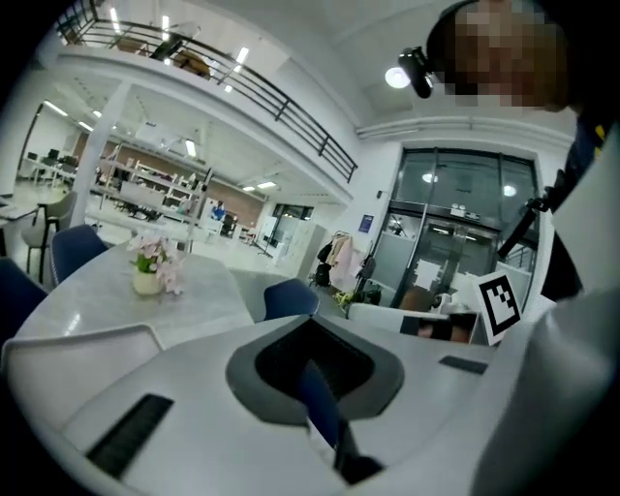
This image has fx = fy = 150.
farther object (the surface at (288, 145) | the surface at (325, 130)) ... The surface at (325, 130).
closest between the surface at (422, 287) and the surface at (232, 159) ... The surface at (422, 287).
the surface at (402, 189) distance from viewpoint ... 3.4 meters.
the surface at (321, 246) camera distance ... 4.5 meters.
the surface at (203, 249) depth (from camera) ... 3.9 meters.
